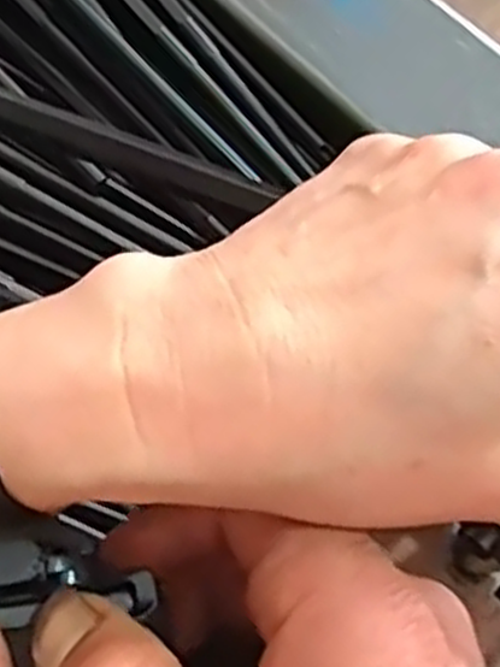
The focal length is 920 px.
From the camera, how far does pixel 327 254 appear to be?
0.179 m

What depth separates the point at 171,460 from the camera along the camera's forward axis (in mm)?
174

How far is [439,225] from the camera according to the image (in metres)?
0.174

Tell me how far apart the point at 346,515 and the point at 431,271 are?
50 mm

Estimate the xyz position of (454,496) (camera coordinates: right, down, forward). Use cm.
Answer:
(3.8, 3.0, 18.1)

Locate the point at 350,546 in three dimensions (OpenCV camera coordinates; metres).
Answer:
(0.019, 0.040, 0.184)

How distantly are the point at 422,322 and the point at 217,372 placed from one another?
38 millimetres

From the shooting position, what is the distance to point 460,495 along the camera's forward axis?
0.591 ft

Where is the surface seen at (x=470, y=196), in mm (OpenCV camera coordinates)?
(42, -26, 175)

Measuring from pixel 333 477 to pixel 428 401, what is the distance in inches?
0.87

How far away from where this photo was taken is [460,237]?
17.2 cm

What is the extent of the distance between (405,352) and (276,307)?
0.025m

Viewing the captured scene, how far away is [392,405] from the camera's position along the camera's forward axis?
0.550 feet

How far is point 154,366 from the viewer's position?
0.175 meters

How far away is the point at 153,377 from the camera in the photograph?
17.4 centimetres

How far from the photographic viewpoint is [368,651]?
0.167 m

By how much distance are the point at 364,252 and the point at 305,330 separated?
0.020 m
